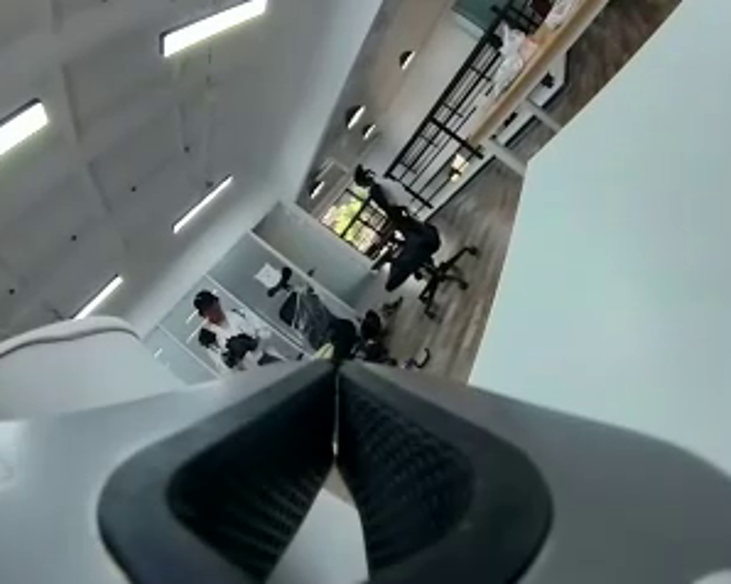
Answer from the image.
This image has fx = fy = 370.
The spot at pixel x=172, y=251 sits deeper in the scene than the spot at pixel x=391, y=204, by 8.0 feet.
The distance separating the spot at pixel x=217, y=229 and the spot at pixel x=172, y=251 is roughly 2.4 feet.
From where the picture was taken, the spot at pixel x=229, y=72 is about 12.5 feet away.
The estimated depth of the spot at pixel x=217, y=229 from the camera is 16.8 feet.
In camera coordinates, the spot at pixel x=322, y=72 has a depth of 13.0 feet.
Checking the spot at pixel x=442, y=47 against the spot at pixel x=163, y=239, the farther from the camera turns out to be the spot at pixel x=163, y=239.
